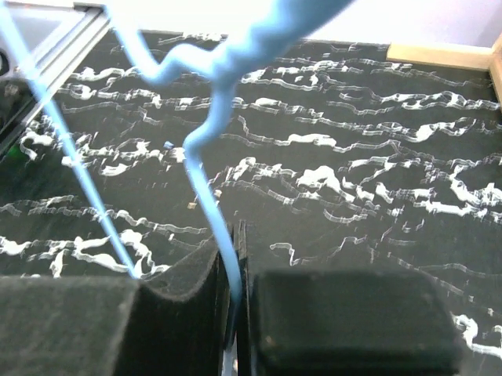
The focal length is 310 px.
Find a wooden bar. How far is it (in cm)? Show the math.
Pixel: (445, 55)
Edge pixels: (438, 65), (440, 44)
Size in pixels = √((440 - 438)² + (65 - 44)²) = 21 px
Physical size ≈ 2.6 cm
Depth = focal length × physical size / size in pixels = 310 × 2.6 / 21 = 38.4 cm
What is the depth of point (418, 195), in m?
0.302
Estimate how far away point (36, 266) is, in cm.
27.3
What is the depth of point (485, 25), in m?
0.416
